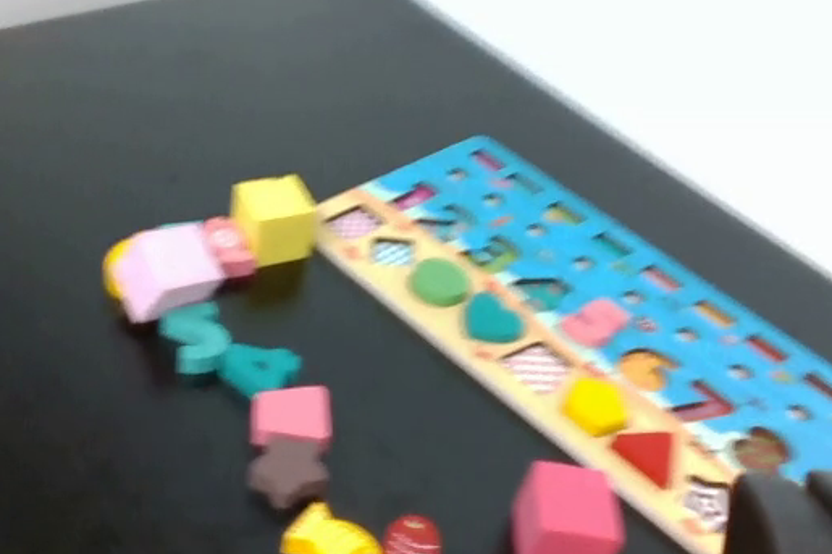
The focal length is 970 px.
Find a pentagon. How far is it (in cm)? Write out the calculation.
Location: (593, 402)
Edge pixels: (563, 407), (624, 407)
Size in the image = 624 − 563 = 61 px
Physical size ≈ 3.2 cm
Distance = focal length × physical size / size in the image = 970 × 3.2 / 61 = 50.9 cm
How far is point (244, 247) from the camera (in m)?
0.54
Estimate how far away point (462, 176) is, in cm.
63.2
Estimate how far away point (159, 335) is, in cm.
48.9
